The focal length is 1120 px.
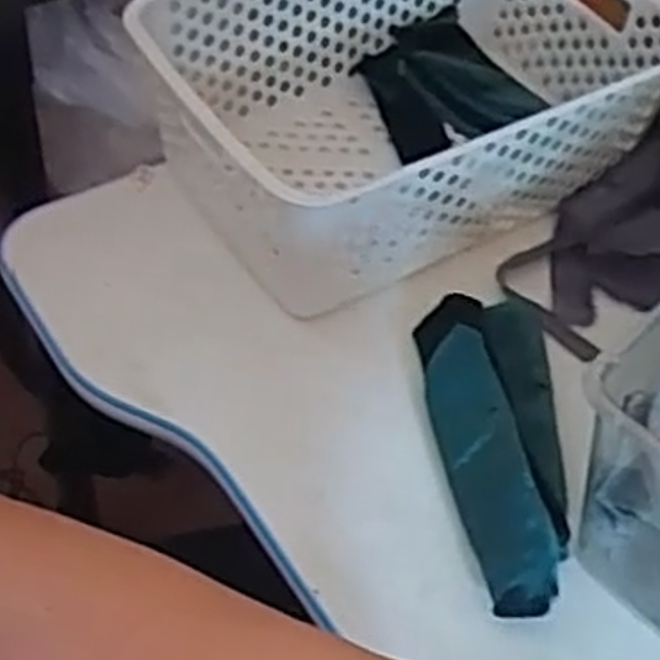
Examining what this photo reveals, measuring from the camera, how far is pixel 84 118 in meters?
0.847

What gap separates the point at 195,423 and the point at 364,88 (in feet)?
1.044

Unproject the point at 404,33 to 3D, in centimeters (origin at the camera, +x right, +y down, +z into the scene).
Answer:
(5.5, -22.0, 83.8)

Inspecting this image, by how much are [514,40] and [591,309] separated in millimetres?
252

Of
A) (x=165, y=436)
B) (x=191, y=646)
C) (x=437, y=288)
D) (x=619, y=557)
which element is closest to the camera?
(x=191, y=646)

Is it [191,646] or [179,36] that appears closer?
[191,646]

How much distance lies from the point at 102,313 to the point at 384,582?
0.251 metres

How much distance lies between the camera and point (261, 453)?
61.6 centimetres

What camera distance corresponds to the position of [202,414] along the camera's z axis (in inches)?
24.88

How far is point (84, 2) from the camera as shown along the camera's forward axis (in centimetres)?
80.3

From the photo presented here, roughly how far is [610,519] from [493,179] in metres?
0.230

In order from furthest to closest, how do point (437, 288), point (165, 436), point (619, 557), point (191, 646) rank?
point (437, 288), point (165, 436), point (619, 557), point (191, 646)

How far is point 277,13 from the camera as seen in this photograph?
76.3 cm

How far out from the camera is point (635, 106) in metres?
0.694

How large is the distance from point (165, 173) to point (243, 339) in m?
0.156

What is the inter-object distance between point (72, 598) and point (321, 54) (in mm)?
518

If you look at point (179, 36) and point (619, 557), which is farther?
point (179, 36)

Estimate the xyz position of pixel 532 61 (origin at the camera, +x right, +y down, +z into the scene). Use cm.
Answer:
(15.0, -19.9, 84.2)

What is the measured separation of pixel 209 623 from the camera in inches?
15.17

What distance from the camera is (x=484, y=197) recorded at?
68.1cm

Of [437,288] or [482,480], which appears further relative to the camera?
[437,288]

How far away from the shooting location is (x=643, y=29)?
73.8cm

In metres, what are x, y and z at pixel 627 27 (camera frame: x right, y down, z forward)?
(0.197, -0.200, 0.755)
